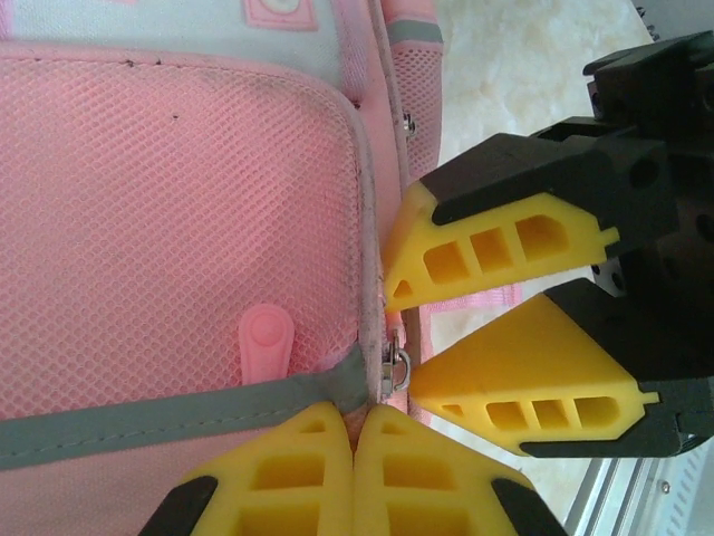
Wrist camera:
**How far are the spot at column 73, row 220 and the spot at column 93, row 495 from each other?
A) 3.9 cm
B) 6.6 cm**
B

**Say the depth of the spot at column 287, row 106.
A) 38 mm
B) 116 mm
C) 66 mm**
B

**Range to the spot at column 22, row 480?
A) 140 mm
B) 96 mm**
B

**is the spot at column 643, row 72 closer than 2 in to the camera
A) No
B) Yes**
A

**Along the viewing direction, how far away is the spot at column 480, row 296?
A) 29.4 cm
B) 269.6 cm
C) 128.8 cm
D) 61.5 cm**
A

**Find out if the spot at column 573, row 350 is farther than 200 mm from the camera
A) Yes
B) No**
B

